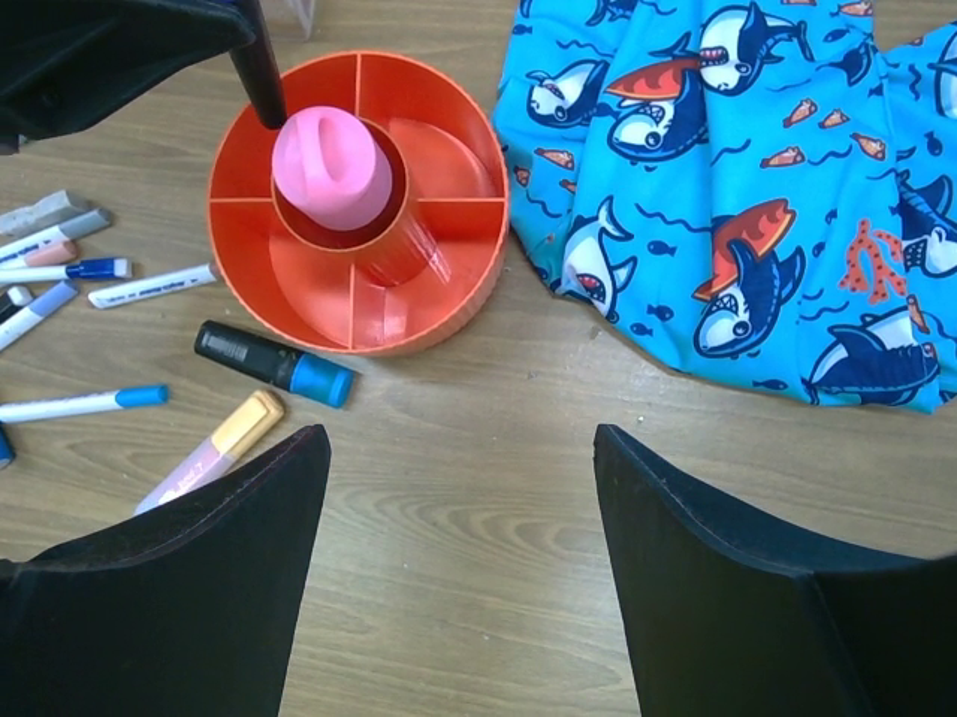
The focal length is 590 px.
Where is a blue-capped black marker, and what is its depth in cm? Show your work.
Location: (284, 366)
Edges: (197, 334), (349, 391)
Apparent size = √((349 - 197)² + (391 - 334)²) = 162 px
Physical size ≈ 10.7 cm
Depth = focal length · physical size / apparent size = 590 · 10.7 / 162 = 39.0 cm
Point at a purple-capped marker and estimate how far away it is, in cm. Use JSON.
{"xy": [65, 292], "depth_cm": 39.3}
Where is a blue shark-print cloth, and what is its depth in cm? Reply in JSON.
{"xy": [733, 182], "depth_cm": 30.2}
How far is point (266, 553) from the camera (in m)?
0.106
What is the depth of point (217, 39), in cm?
18.7
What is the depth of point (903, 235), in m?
0.312
